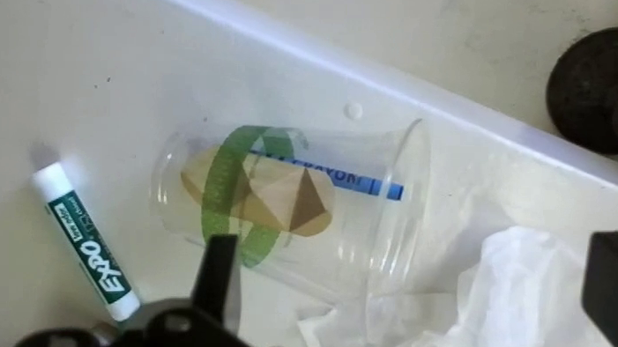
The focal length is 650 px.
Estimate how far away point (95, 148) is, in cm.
34.5
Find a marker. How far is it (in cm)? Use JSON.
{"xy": [49, 178], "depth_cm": 34.0}
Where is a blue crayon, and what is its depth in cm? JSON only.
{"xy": [347, 180], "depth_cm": 30.7}
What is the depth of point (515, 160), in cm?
29.8
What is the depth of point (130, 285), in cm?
36.0
